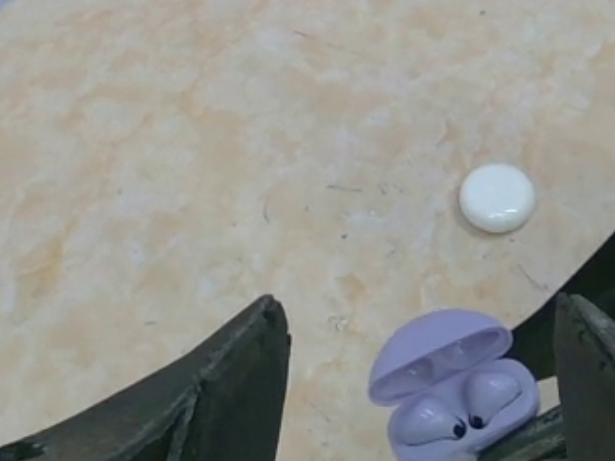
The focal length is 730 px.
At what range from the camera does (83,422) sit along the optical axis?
0.299 feet

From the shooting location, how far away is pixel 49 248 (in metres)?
0.520

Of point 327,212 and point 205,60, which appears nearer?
point 327,212

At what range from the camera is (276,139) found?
1.776 feet

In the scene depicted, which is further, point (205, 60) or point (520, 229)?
point (205, 60)

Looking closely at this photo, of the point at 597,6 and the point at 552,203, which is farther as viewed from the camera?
the point at 597,6

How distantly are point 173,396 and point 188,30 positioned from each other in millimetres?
563

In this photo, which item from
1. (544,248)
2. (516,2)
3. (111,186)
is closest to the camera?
(544,248)

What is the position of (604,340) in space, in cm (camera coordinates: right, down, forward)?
(4.7, 1.7, 11.1)

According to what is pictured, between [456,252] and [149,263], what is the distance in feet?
0.660

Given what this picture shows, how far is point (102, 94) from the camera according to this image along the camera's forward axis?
1.952ft

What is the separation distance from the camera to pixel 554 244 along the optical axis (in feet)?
1.496

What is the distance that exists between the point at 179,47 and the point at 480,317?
45.8 centimetres

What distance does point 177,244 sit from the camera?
505 millimetres

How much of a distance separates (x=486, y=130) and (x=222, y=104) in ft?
0.658

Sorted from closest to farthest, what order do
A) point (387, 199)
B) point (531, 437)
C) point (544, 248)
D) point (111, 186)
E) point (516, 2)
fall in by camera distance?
point (531, 437) → point (544, 248) → point (387, 199) → point (111, 186) → point (516, 2)

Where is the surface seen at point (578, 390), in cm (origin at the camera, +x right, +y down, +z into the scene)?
(4.6, 2.7, 11.9)

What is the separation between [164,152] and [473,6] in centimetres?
27.3

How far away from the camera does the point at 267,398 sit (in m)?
0.131

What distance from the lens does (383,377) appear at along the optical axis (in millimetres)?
218

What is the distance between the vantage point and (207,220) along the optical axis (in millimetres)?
512

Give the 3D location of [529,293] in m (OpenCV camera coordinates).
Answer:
(0.137, 0.039, 0.440)

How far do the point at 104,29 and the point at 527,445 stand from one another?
0.537 meters
